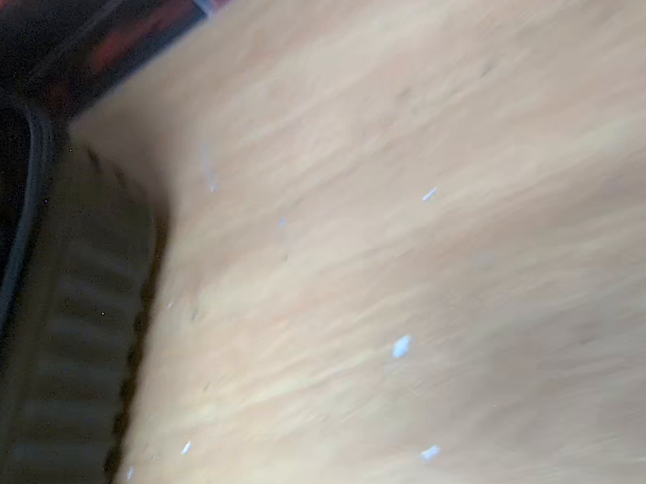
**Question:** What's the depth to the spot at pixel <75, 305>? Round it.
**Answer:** 0.26 m

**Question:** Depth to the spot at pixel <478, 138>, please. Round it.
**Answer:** 0.23 m

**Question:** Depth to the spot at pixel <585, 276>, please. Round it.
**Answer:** 0.19 m

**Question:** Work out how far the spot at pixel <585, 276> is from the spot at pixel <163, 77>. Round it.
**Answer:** 0.37 m

